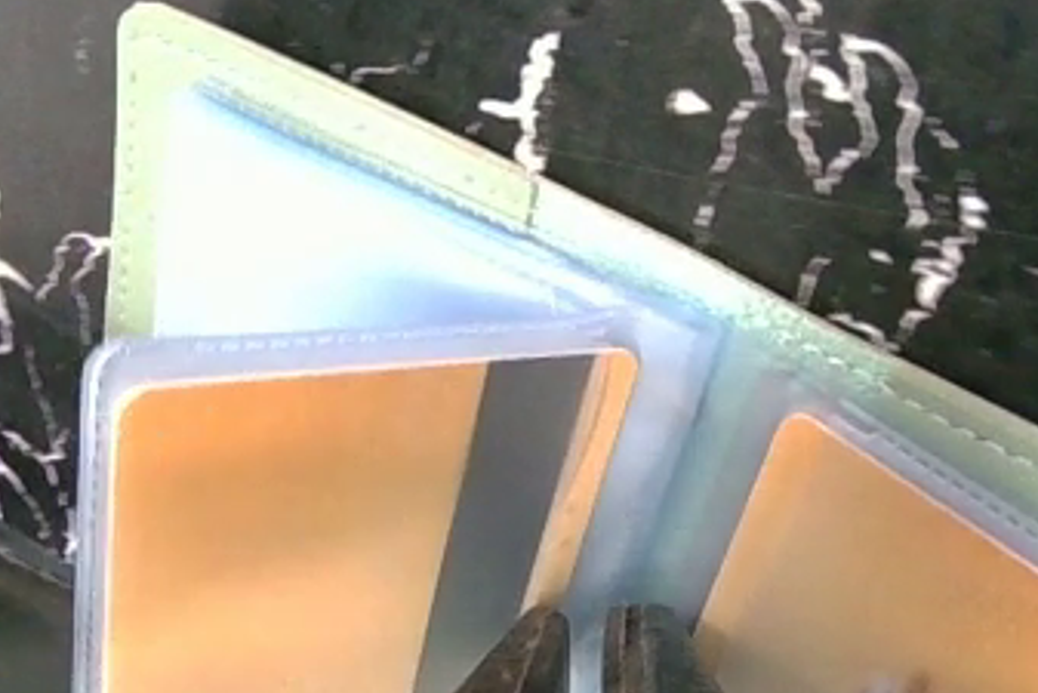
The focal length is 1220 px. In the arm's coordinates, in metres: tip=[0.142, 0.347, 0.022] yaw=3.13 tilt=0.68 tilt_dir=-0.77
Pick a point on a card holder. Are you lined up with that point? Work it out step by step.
Card holder: pixel (953, 605)
Spot straight below the gripper: (596, 619)
Offset right in the image ≈ 0.042 m
Offset up in the image ≈ 0.013 m
Image right, in the arm's axes = (cos(yaw), sin(yaw)) = (cos(3.13), sin(3.13)) = (-1.000, 0.012)
Image up, in the arm's axes = (-sin(yaw), cos(yaw)) = (-0.012, -1.000)
Move = offset right × image right + offset up × image up = 0.042 × (-1.000, 0.012) + 0.013 × (-0.012, -1.000) = (-0.042, -0.012) m
New position = tip + move = (0.142, 0.347) + (-0.042, -0.012) = (0.100, 0.335) m
Distance to move = √((-0.042)² + (-0.012)²) = 0.044 m
Lined up (within 0.02 m)? 0.044 ≥ 0.02, so no
